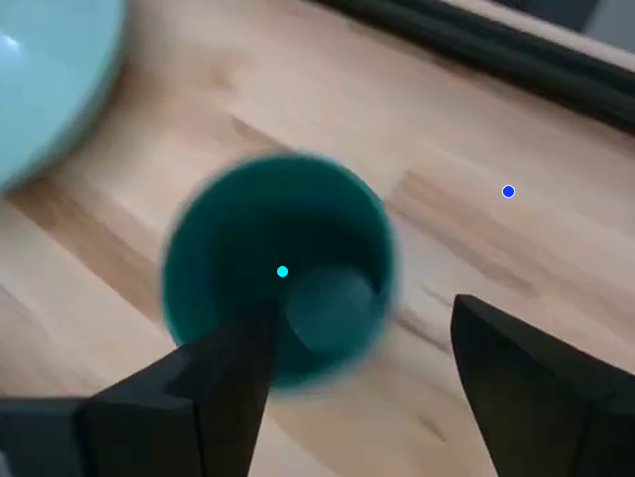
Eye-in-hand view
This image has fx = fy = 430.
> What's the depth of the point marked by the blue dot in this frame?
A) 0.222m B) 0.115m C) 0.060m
A) 0.222m
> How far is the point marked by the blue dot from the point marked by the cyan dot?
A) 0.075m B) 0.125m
B) 0.125m
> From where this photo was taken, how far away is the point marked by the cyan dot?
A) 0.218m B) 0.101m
A) 0.218m
